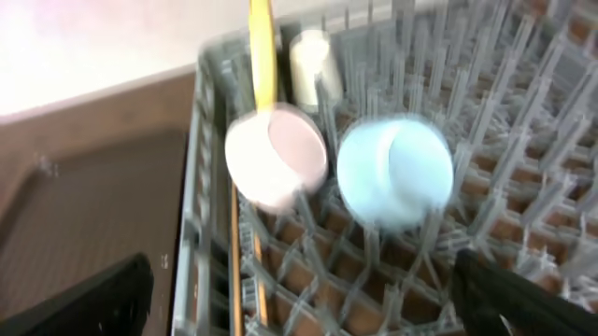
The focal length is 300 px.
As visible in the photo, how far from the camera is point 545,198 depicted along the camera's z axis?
286mm

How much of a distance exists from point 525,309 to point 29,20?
2.472ft

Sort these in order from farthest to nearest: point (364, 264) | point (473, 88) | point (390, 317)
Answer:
point (473, 88)
point (364, 264)
point (390, 317)

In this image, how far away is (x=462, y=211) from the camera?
316mm

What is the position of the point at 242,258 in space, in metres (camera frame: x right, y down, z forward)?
(-0.060, 0.102, 0.337)

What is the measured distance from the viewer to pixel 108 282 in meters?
0.07

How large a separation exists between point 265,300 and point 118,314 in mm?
247

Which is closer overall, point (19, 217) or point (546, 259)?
point (546, 259)

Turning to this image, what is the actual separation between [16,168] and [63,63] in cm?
21.8

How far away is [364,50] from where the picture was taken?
18.99 inches

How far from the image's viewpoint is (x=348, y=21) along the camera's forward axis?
0.48 metres

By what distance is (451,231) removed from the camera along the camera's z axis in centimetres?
30.6

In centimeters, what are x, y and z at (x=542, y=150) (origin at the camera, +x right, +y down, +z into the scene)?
(28.0, -1.8, 34.2)

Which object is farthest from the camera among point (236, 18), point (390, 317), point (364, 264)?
point (236, 18)

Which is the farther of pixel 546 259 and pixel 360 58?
pixel 360 58

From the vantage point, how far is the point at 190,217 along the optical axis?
0.943 feet

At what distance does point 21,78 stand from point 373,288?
76.0 cm

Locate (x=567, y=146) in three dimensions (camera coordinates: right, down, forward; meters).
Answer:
(0.281, -0.021, 0.311)

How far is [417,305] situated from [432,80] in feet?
0.98

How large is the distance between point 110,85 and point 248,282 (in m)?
0.55

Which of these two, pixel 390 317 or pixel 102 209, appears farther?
pixel 102 209

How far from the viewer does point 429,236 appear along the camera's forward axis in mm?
268

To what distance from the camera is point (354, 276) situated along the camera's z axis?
1.004ft
